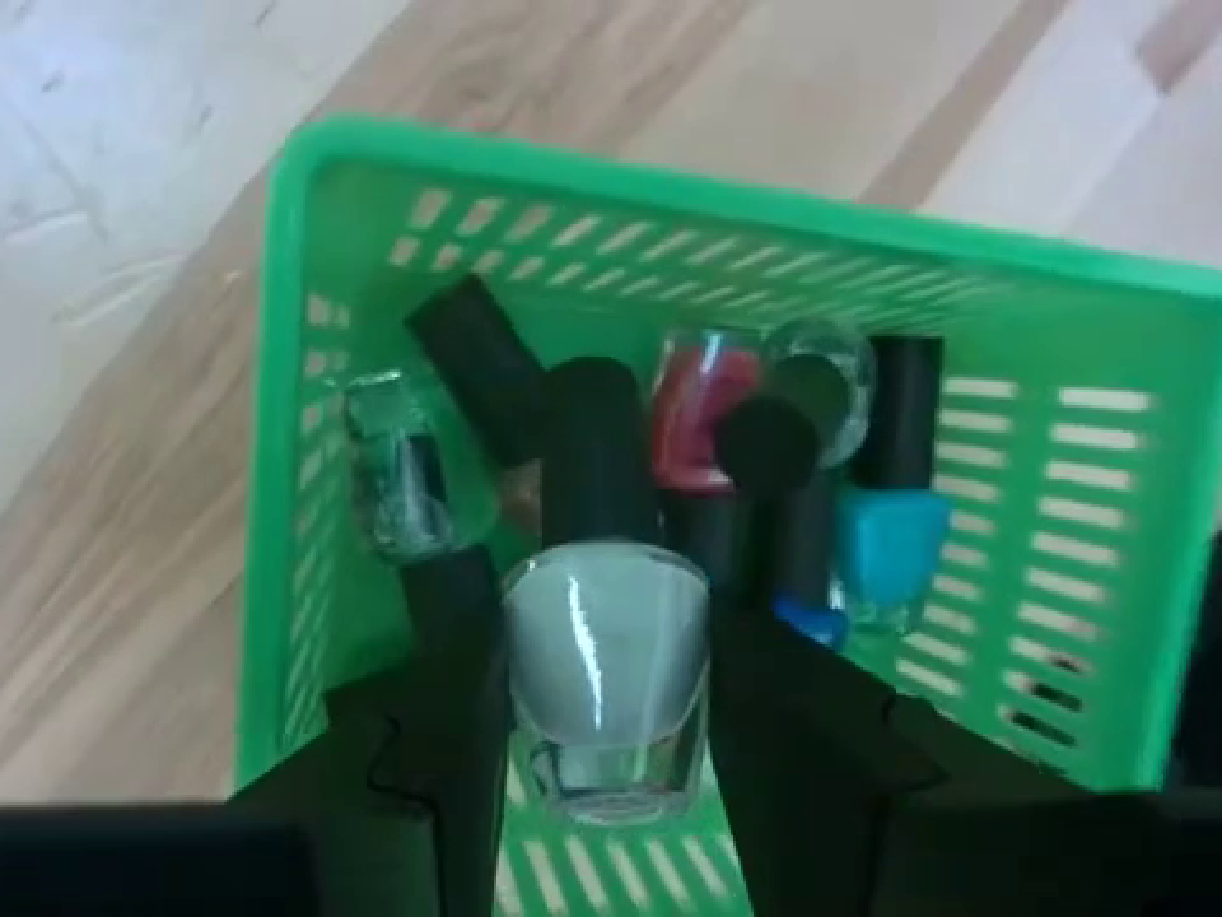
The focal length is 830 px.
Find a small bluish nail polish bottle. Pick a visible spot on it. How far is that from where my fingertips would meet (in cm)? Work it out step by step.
Where the fingertips would meet: pixel (612, 610), depth ≈ 11.0 cm
Small bluish nail polish bottle: pixel (894, 513), depth ≈ 16.8 cm
Ahead = object depth - fingertip depth = 16.8 - 11.0 = 5.8 cm
Right of the fingertips ≈ 6.3 cm
Down from the fingertips ≈ -0.9 cm
Total distance = √(ahead² + right² + down²) = √(5.8² + 6.3² + (-0.9)²) = 8.6 cm
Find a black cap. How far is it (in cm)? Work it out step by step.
Location: (492, 373)
Opposite edges: (453, 397), (528, 349)
Apparent size = √((528 - 453)² + (397 - 349)²) = 89 px
Physical size ≈ 1.6 cm
Distance from the camera = focal length × physical size / apparent size = 830 × 1.6 / 89 = 14.9 cm
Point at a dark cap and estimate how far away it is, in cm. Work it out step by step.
Location: (599, 497)
Opposite edges: (546, 452), (645, 452)
Apparent size = 645 - 546 = 99 px
Physical size ≈ 1.4 cm
Distance from the camera = focal length × physical size / apparent size = 830 × 1.4 / 99 = 11.7 cm
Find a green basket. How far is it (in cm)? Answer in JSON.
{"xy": [617, 250], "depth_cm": 12.6}
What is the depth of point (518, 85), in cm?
15.3
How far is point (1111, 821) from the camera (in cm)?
3.9
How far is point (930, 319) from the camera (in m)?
0.159
